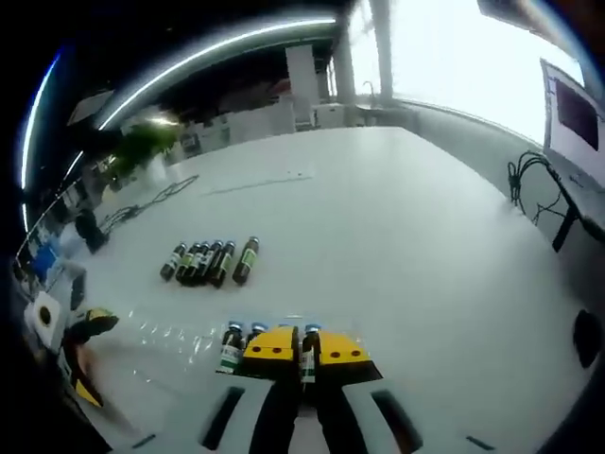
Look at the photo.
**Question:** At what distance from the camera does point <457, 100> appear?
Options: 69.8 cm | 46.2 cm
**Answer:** 69.8 cm

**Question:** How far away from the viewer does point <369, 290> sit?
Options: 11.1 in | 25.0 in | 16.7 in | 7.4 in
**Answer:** 7.4 in

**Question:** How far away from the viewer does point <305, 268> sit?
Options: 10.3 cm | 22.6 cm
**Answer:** 22.6 cm

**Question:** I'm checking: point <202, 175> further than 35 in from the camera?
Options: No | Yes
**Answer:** No

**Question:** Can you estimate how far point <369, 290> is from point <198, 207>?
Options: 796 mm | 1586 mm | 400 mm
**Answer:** 400 mm

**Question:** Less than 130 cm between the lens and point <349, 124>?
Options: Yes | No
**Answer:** No

